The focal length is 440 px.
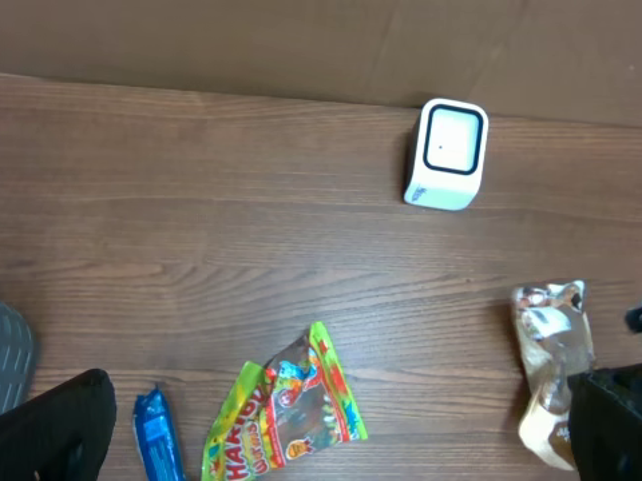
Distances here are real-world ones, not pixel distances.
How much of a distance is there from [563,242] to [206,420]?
52.4 centimetres

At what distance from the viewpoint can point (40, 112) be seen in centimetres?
58.1

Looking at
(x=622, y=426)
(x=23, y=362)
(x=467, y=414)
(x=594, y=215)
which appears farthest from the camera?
(x=594, y=215)

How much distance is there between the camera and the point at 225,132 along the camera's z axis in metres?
0.60

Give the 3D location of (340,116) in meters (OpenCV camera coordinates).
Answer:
(0.029, -0.179, 0.628)

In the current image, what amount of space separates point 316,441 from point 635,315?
34.7cm

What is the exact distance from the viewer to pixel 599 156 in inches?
25.84

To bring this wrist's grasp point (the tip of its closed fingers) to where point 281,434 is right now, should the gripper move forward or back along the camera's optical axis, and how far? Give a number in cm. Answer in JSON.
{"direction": "forward", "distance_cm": 35.4}

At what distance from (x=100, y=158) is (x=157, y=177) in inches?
3.00

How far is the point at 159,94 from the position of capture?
0.61 metres

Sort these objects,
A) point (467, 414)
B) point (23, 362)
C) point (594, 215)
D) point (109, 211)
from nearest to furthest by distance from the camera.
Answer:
1. point (23, 362)
2. point (467, 414)
3. point (109, 211)
4. point (594, 215)

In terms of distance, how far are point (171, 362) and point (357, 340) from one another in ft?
0.71

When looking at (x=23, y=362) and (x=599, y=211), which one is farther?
(x=599, y=211)

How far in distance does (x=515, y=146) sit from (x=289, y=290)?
1.329 ft

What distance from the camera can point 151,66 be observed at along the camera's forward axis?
0.59 metres

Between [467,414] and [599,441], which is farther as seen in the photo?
[467,414]

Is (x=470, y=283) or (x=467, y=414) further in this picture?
(x=470, y=283)

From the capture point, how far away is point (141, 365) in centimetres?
49.4

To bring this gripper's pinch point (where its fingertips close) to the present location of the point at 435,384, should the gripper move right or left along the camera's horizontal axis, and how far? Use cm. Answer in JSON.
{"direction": "right", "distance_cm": 13.6}

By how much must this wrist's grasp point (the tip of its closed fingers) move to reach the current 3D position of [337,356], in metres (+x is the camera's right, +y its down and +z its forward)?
(0.017, 0.104, 0.424)

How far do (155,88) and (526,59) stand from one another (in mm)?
501

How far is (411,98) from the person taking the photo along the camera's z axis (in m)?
0.64

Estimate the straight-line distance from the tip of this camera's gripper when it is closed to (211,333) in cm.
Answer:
44.4

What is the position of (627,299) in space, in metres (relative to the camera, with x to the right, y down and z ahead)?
(0.428, 0.083, 0.582)

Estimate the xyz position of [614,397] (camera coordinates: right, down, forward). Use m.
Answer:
(0.054, 0.029, 0.077)

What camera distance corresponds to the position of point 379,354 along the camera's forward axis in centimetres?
52.5

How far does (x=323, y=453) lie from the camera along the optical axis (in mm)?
483
